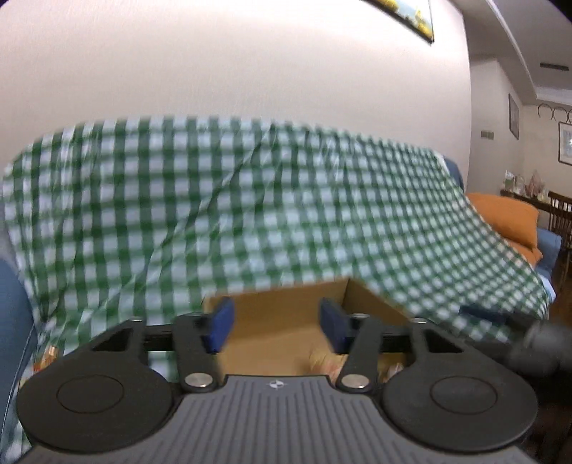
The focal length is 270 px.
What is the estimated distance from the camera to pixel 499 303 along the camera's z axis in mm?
593

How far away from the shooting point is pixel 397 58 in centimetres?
102.7

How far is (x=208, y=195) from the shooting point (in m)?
0.633

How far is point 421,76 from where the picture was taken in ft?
3.739

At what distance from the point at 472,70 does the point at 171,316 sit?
3.528m

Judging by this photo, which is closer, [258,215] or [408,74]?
[258,215]

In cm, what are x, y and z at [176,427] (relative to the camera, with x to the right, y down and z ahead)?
(-2.2, 4.0, 4.3)

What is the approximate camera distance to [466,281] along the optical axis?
741 millimetres

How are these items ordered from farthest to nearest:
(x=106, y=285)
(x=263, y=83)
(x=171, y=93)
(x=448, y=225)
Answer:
(x=448, y=225) → (x=263, y=83) → (x=171, y=93) → (x=106, y=285)

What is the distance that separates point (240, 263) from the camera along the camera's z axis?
24.21 inches

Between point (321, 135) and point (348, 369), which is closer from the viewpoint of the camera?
point (348, 369)

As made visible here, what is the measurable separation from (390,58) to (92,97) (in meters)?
1.282

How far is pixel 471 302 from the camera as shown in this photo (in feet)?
2.015

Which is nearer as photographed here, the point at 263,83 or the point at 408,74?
the point at 263,83

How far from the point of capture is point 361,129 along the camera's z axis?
1018 mm

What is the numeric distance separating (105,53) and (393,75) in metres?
1.237

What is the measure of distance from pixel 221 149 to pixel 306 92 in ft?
1.481

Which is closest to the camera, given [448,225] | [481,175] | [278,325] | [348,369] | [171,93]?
[348,369]

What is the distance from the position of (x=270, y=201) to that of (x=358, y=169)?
346 mm

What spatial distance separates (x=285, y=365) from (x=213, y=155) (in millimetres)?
512

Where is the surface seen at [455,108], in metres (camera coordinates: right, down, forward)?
(1.252, -0.923, 1.392)

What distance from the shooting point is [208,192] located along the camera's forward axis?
2.076ft

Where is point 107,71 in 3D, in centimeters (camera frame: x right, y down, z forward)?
(-50.9, -49.8, 54.8)
